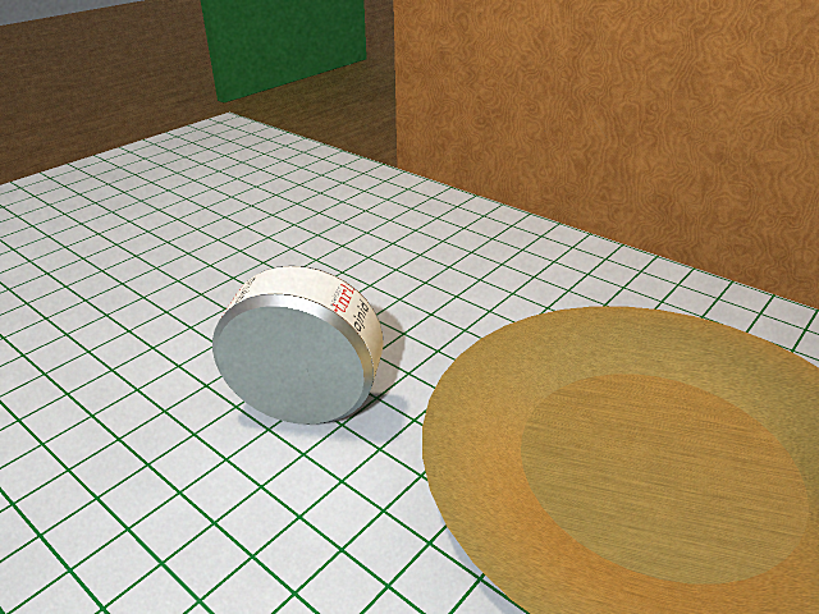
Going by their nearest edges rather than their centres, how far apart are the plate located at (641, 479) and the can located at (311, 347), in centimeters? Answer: 3.1
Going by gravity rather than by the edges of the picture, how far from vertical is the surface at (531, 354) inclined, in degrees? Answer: 76
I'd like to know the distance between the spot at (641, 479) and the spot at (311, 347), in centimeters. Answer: 17.4
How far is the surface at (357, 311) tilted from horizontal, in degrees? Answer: 51
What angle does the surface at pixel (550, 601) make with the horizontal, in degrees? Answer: 14
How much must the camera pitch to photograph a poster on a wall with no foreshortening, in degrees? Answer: 35
